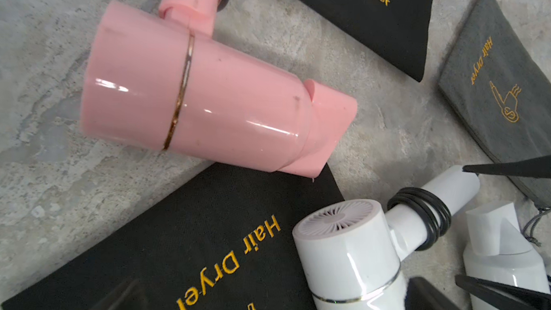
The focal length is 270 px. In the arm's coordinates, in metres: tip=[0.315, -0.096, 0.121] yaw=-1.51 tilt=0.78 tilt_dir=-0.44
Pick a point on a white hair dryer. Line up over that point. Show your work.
White hair dryer: pixel (353, 242)
Going straight down, the gripper lands at: (210, 240)
Error right in the image ≈ 0.082 m
Error up in the image ≈ 0.000 m
Image right, in the arm's axes = (cos(yaw), sin(yaw)) = (cos(-1.51), sin(-1.51)) = (0.061, -0.998)
Image up, in the arm's axes = (-sin(yaw), cos(yaw)) = (0.998, 0.061)
Move = error right × image right + error up × image up = 0.082 × (0.061, -0.998) + 0.000 × (0.998, 0.061) = (0.005, -0.082) m
New position = tip + move = (0.315, -0.096) + (0.005, -0.082) = (0.320, -0.178) m
Distance to move = √(0.005² + (-0.082)²) = 0.082 m
Lined up before moving (within 0.02 m)? 0.082 ≥ 0.02, so no
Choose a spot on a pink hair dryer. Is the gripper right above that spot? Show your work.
Pink hair dryer: pixel (178, 93)
Going straight down, the gripper lands at: (210, 240)
Error right in the image ≈ -0.034 m
Error up in the image ≈ 0.074 m
Image right, in the arm's axes = (cos(yaw), sin(yaw)) = (cos(-1.51), sin(-1.51)) = (0.061, -0.998)
Image up, in the arm's axes = (-sin(yaw), cos(yaw)) = (0.998, 0.061)
Move = error right × image right + error up × image up = -0.034 × (0.061, -0.998) + 0.074 × (0.998, 0.061) = (0.072, 0.038) m
New position = tip + move = (0.315, -0.096) + (0.072, 0.038) = (0.387, -0.058) m
Distance to move = √(0.072² + 0.038²) = 0.081 m
Lined up (within 0.02 m)? 0.081 ≥ 0.02, so no
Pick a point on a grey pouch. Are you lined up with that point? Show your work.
Grey pouch: pixel (499, 92)
Going straight down, the gripper lands at: (210, 240)
Error right in the image ≈ 0.405 m
Error up in the image ≈ 0.162 m
Image right, in the arm's axes = (cos(yaw), sin(yaw)) = (cos(-1.51), sin(-1.51)) = (0.061, -0.998)
Image up, in the arm's axes = (-sin(yaw), cos(yaw)) = (0.998, 0.061)
Move = error right × image right + error up × image up = 0.405 × (0.061, -0.998) + 0.162 × (0.998, 0.061) = (0.186, -0.394) m
New position = tip + move = (0.315, -0.096) + (0.186, -0.394) = (0.501, -0.490) m
Distance to move = √(0.186² + (-0.394)²) = 0.436 m
Lined up (within 0.02 m)? 0.436 ≥ 0.02, so no
